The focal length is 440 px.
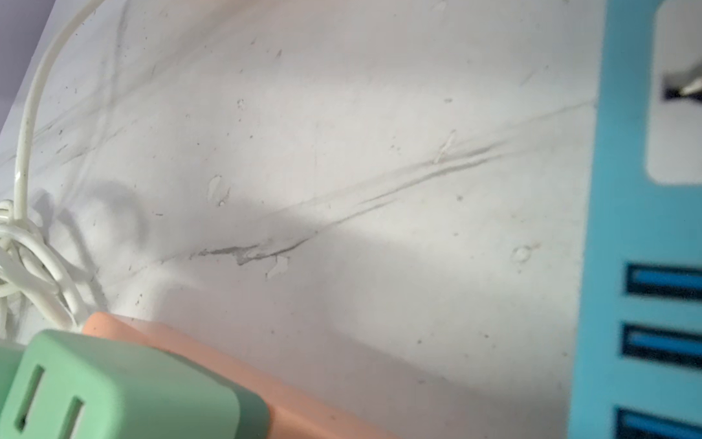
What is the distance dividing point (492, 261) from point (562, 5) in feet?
0.228

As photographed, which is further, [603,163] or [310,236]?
[310,236]

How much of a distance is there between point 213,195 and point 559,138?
0.413 ft

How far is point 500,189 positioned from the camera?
0.129 meters

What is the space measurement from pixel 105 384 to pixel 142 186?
6.45 inches

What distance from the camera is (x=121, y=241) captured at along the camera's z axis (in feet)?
0.686

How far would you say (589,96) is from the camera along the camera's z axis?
0.127m

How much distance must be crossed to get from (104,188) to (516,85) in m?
0.213

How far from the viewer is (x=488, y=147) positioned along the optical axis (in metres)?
0.135

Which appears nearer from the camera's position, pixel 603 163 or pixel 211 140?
pixel 603 163

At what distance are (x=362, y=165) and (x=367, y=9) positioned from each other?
6.1 centimetres

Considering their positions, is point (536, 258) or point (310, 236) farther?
point (310, 236)

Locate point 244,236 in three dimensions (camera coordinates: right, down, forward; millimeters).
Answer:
(-43, 6, 167)

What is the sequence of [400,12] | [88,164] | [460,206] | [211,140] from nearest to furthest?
[460,206]
[400,12]
[211,140]
[88,164]

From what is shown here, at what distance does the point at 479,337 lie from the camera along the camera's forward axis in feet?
0.390

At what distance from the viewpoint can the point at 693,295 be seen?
0.259 feet

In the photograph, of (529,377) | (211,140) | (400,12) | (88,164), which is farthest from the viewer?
(88,164)

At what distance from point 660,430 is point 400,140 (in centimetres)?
9.6

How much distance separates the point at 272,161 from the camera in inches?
6.82

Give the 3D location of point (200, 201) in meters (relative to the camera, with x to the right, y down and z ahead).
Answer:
(-0.069, -0.008, 0.187)

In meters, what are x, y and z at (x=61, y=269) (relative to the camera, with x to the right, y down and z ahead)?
(-0.158, 0.025, 0.209)

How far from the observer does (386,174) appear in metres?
0.147

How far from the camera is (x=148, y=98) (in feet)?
0.781
